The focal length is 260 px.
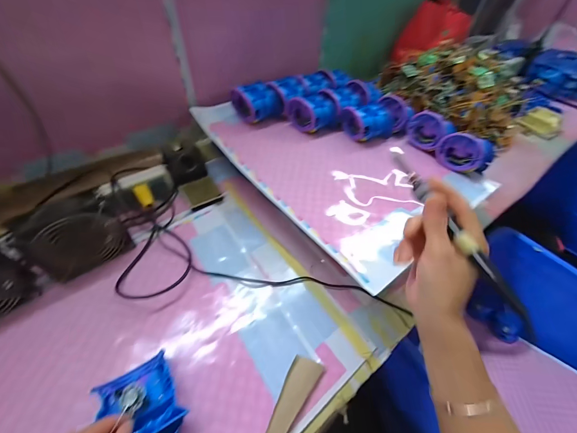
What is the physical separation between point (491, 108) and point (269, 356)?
2.776 feet

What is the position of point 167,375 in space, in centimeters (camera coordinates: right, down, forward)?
(-14.8, 19.5, 31.9)

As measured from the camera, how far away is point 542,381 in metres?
0.650

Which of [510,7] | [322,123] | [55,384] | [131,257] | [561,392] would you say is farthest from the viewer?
[510,7]

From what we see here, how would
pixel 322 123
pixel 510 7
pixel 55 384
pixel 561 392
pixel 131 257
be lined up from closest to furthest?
pixel 55 384, pixel 131 257, pixel 322 123, pixel 561 392, pixel 510 7

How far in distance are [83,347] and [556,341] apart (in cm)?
106.2

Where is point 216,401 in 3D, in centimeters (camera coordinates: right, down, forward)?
(-9.0, 23.0, 32.5)

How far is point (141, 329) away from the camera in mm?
374

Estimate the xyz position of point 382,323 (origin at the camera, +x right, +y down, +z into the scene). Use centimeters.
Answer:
(14.9, 17.0, 41.2)

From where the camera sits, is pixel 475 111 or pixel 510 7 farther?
pixel 510 7

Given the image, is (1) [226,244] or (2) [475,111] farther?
(2) [475,111]

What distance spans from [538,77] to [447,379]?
4.094 ft

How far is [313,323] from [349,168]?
29.6 centimetres

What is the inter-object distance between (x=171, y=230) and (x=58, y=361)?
0.774 feet

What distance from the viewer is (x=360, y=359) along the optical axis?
36.9 centimetres

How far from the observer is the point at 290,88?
0.613m

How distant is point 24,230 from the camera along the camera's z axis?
13.63 inches

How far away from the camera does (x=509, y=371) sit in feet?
2.209

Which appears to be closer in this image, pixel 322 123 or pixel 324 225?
pixel 324 225

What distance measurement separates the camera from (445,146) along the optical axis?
528mm

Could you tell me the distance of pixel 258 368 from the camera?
35.2cm

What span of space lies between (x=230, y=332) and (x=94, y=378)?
177 mm

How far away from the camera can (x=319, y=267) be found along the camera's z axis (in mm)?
450
